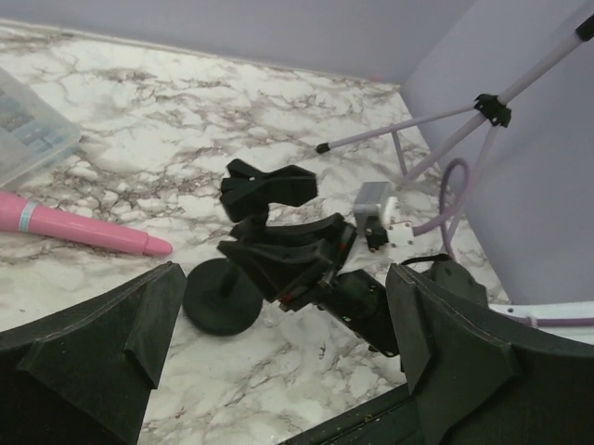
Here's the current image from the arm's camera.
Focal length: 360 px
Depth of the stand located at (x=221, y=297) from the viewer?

0.502 meters.

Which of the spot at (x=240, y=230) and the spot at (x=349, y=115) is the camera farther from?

The spot at (x=349, y=115).

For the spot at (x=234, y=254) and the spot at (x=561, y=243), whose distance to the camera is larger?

The spot at (x=561, y=243).

